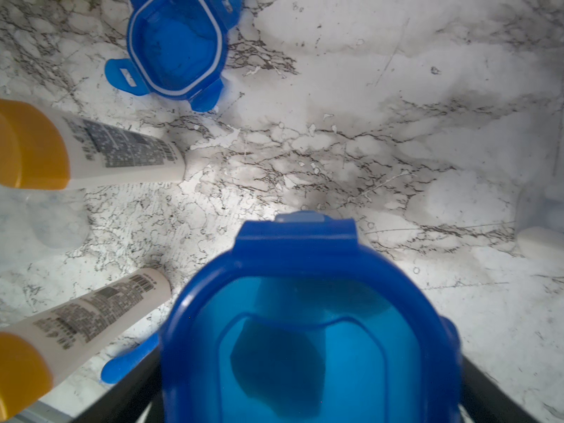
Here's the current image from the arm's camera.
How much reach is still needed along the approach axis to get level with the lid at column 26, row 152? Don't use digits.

four centimetres

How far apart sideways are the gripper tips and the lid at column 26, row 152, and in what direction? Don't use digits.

left twelve centimetres

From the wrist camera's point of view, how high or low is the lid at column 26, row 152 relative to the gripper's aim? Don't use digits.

up six centimetres

